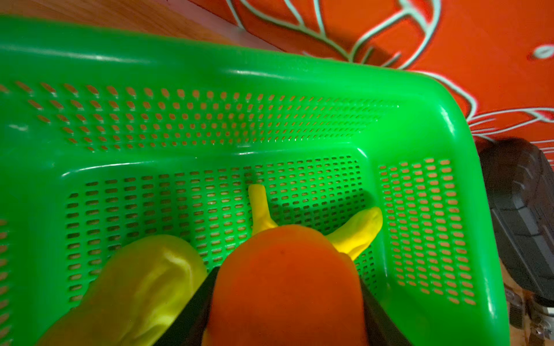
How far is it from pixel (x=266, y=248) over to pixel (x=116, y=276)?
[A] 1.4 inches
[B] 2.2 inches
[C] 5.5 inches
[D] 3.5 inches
D
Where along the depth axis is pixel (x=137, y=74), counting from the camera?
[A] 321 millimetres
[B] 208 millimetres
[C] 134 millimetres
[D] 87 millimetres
D
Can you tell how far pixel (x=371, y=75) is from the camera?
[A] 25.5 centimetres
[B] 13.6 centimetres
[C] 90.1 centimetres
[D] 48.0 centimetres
B
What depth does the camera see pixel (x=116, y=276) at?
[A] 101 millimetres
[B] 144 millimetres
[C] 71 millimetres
A
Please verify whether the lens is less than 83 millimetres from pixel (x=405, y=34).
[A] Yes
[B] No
B
